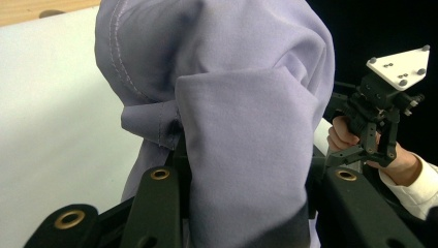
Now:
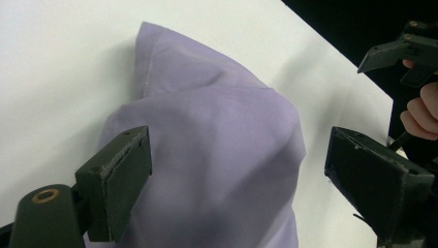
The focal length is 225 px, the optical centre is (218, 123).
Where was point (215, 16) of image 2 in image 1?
hidden
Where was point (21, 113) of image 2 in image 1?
[78, 147]
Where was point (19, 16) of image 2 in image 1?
[72, 87]
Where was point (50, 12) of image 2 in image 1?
[89, 83]
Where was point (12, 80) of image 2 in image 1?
[72, 127]
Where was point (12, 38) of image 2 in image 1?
[70, 102]
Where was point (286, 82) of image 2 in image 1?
hidden
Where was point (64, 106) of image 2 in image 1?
[102, 142]
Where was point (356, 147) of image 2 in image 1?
on the gripper
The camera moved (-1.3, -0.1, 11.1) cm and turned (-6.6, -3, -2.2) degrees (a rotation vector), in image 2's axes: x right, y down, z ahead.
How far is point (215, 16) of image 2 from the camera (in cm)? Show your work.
In image 1: hidden, so can't triangulate
Depth ≈ 28.4 cm
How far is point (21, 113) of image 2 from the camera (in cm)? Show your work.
In image 1: (78, 147)
Lens distortion: small
Without the rotation = (78, 147) rotated by (6.6, 3, 2.2) degrees = (94, 116)
Disparity in x = 94 − 21 = 73 px
Pixels from centre = 94 − 218 = -124 px
Depth = (focal length × move right − pixels from centre × move ahead) / disparity = (225 × (-1.3) − (-124) × 11.1) / 73 = (-292.5 − (-1376.4)) / 73 = 1083.9 / 73 = 14.8 cm
